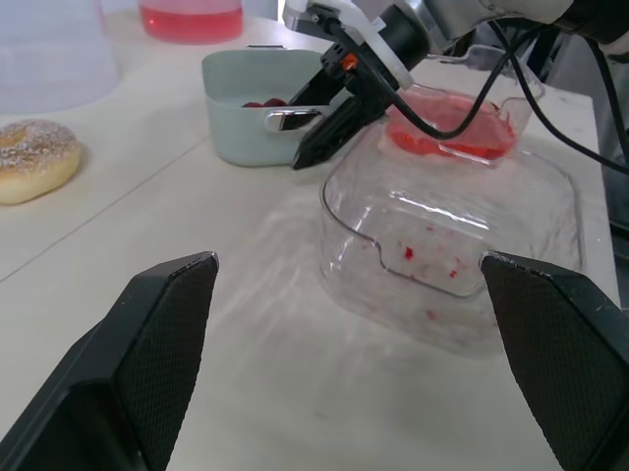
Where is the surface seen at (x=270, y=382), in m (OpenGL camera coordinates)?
(-0.025, -0.080, -0.212)

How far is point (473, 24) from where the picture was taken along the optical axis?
0.277 m

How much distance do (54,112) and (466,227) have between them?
44.3 centimetres

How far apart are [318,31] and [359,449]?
27.6 cm

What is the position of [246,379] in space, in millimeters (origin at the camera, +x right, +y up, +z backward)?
(-38, -79, -212)

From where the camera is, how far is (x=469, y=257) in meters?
0.299

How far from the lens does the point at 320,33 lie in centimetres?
28.8

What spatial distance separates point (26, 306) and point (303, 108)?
24.0 cm

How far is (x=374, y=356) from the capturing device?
0.755 ft

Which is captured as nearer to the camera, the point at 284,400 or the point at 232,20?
the point at 284,400

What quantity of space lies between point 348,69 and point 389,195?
11.2cm

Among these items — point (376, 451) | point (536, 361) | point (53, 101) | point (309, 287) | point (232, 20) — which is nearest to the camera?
point (536, 361)

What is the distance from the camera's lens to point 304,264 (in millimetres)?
277

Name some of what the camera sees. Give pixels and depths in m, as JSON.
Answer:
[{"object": "pale green basin", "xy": [237, 93], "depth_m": 0.452}]

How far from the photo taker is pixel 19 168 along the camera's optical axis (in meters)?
0.299

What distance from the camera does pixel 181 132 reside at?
40.0 centimetres

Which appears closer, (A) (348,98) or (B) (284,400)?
(B) (284,400)

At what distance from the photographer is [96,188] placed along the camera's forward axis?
324 millimetres
